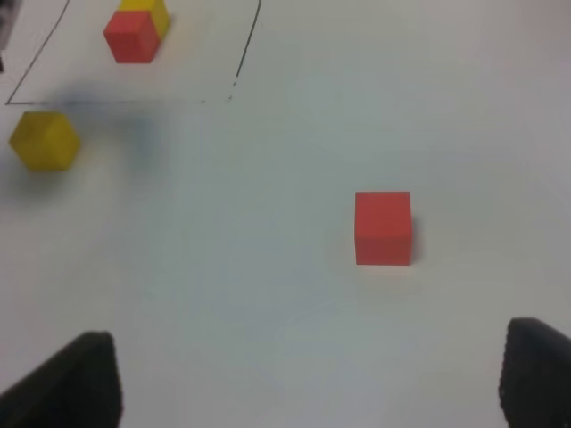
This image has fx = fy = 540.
In terms of distance to the camera, which is greater: the point at (532, 119) or the point at (52, 48)?
Answer: The point at (52, 48)
Is the gap between the camera and the point at (365, 336) smaller than 88 centimetres?
Answer: Yep
What is the depth value of the point at (285, 226)? No need to be exact. Spell it out.
Answer: Forty-four centimetres
camera to the point at (25, 157) distance pls
No need to be exact. Spell it out.
Answer: Fifty centimetres
Tell me if the point at (475, 26) is nearer to the camera than 100 centimetres.
Answer: Yep
Work out how far the point at (53, 75) is from the camera's viewpoint. No need to be exact. Spell it out.
Answer: Sixty-one centimetres
